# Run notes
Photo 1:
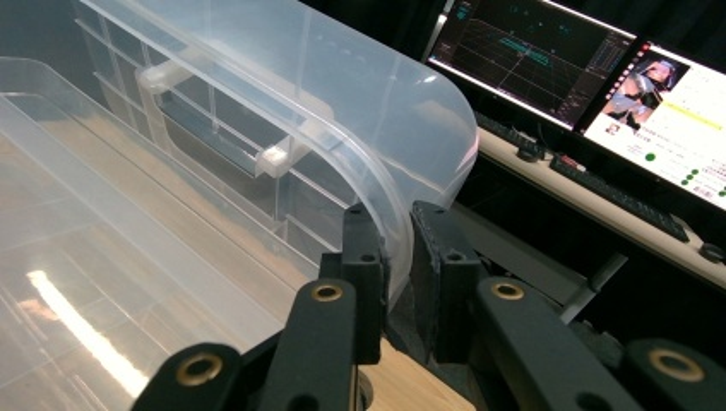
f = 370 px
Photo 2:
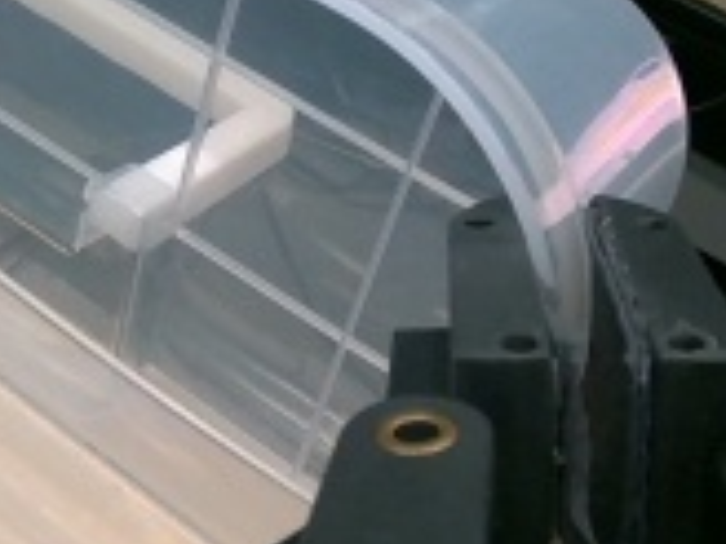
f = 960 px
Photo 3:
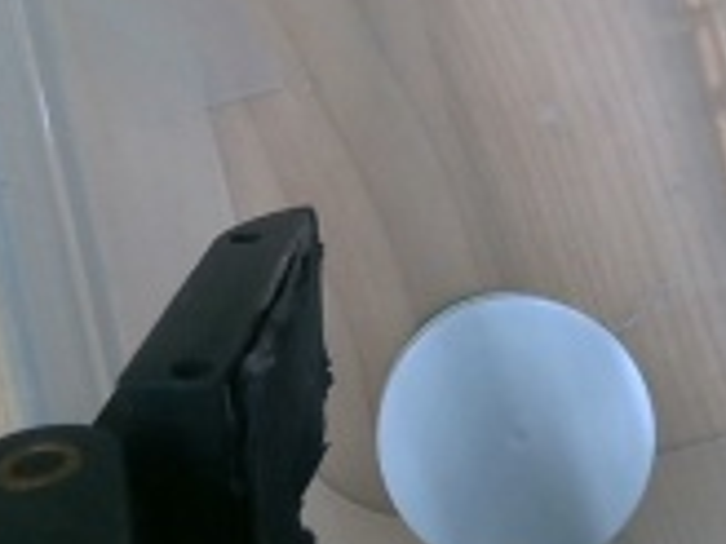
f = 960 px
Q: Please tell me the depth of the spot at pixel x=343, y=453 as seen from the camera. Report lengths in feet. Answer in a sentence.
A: The depth is 0.6 ft.
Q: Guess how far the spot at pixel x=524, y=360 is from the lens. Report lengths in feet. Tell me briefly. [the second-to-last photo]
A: Depth: 0.3 ft.
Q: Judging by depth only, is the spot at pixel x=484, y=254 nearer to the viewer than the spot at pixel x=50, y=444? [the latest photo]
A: no
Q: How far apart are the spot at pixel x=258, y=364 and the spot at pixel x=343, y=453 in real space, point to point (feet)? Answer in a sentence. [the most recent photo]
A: My estimate is 0.4 ft.
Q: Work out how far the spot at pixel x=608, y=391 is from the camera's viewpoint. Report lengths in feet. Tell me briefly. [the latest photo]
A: Depth: 0.5 ft.
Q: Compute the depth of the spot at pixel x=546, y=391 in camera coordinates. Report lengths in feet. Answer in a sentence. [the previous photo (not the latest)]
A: I'd say 0.3 ft.
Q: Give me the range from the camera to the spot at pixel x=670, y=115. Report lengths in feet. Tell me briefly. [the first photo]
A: Roughly 4.0 ft.
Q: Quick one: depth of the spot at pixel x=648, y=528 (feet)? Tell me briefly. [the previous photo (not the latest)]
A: Maybe 0.3 ft.
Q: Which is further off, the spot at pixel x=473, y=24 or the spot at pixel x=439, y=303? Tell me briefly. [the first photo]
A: The spot at pixel x=473, y=24, I'd say.
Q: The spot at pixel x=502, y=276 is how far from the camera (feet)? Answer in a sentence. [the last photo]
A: The camera is 0.6 ft from the spot at pixel x=502, y=276.
